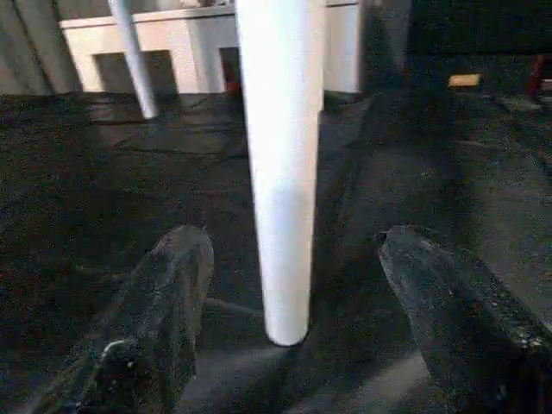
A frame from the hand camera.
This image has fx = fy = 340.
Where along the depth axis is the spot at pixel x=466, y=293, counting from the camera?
Approximately 66 mm.
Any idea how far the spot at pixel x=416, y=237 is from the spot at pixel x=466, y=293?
Approximately 22 mm.
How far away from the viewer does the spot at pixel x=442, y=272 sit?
Approximately 73 mm.
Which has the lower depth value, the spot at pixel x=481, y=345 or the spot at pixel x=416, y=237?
The spot at pixel x=481, y=345.
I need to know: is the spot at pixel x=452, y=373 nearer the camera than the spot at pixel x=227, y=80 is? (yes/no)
Yes.
